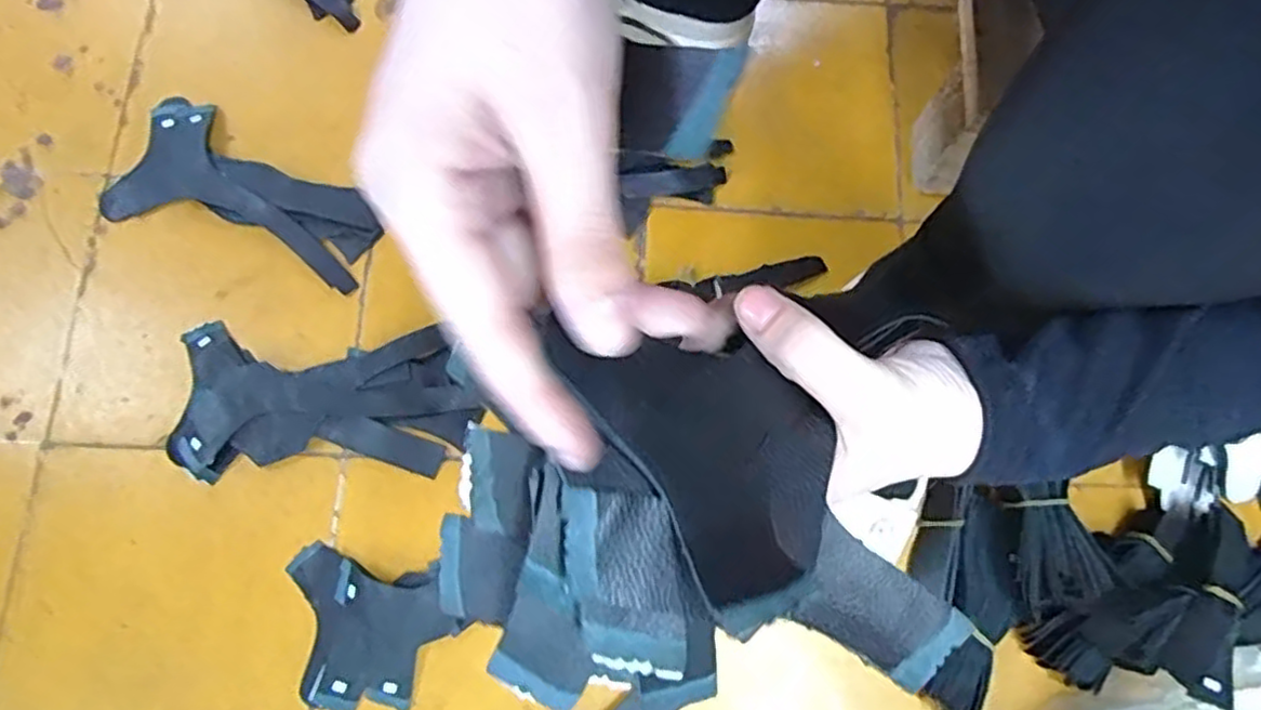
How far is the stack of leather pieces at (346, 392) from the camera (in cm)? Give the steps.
Opposite edges: (186, 402), (485, 408)
Physical span ≈ 20.7 cm
Apparent span = sqrt((485 - 186)^2 + (408 - 402)^2) = 299 px
Focal length ≈ 730 px
Depth = focal length * physical span / apparent span = 730 * 20.7 / 299 = 50.5 cm
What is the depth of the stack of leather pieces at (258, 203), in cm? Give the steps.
Opposite edges: (141, 158), (382, 234)
Physical span ≈ 18.9 cm
Apparent span = sqrt((382 - 141)^2 + (234 - 158)^2) = 253 px
Depth = focal length * physical span / apparent span = 730 * 18.9 / 253 = 54.5 cm
